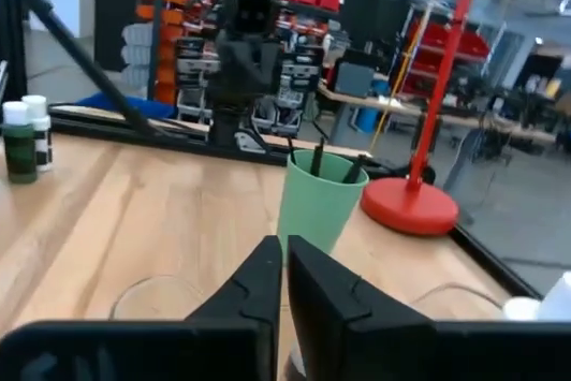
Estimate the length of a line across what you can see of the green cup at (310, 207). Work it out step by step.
Physical size ≈ 7.0 cm
Opposite edges: (281, 203), (349, 214)
Size in pixels = sqrt((349 - 281)^2 + (214 - 203)^2) = 69 px
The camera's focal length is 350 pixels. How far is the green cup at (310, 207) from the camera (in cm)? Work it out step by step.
Depth = focal length * physical size / size in pixels = 350 * 7.0 / 69 = 35.5 cm
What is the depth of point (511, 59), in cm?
433.3
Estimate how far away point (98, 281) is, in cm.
32.2
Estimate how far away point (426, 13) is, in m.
3.834
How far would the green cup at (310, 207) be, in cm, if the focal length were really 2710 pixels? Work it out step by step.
Depth = focal length * physical size / size in pixels = 2710 * 7.0 / 69 = 274.9 cm
